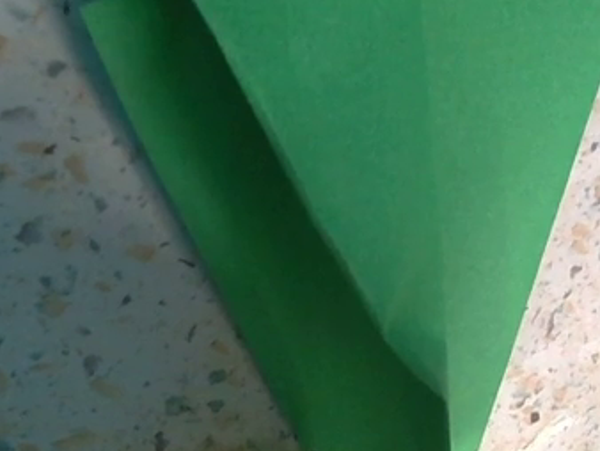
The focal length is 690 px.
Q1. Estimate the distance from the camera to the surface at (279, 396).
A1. About 0.092 m.

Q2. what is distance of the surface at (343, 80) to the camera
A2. About 0.083 m.

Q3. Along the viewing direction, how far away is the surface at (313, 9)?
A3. About 0.080 m.

